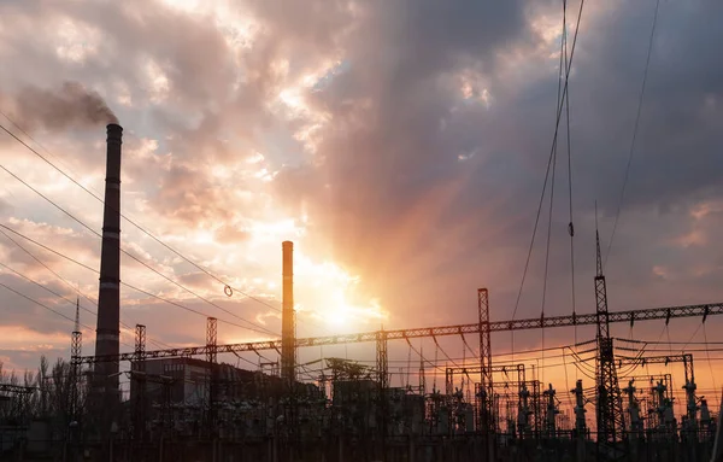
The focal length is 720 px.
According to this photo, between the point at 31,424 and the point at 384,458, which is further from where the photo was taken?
the point at 31,424

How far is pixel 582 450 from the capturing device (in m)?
45.5

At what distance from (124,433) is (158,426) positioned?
6.75 meters

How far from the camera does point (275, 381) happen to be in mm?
65750

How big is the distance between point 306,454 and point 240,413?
67.4ft

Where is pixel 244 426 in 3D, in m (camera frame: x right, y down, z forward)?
(-9.70, 16.11, 59.59)

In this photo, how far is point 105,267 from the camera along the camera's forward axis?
221 ft

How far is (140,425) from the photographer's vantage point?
53750mm

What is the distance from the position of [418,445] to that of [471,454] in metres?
5.48

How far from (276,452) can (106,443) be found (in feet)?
46.5

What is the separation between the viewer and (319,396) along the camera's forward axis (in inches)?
2616

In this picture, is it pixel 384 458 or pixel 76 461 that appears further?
pixel 76 461

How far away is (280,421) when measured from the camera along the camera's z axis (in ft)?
160

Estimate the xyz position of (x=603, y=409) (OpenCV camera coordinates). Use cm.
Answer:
(1477, 1090, 4412)

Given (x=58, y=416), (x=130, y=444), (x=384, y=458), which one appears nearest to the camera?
(x=384, y=458)

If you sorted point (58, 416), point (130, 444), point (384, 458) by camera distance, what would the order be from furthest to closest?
point (58, 416) > point (130, 444) > point (384, 458)

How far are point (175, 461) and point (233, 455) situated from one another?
4.22 metres

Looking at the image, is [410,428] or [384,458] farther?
[410,428]

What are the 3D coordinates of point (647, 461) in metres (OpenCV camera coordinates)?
(17.40, 14.00, 43.91)

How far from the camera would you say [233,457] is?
1959 inches

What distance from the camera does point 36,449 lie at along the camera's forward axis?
171 ft

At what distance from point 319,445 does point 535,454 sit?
48.4ft

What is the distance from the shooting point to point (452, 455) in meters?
43.2
